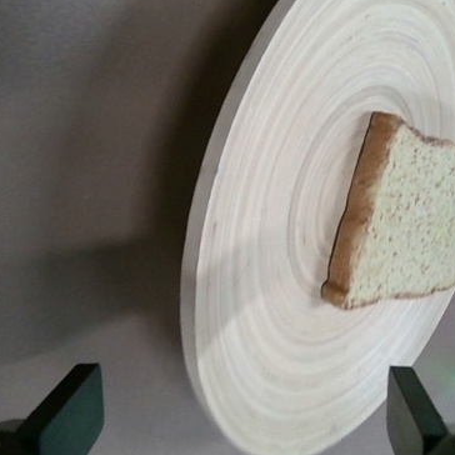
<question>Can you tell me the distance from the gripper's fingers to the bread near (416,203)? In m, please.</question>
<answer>0.192</answer>
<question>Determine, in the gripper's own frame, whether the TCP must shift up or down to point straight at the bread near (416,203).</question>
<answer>up</answer>
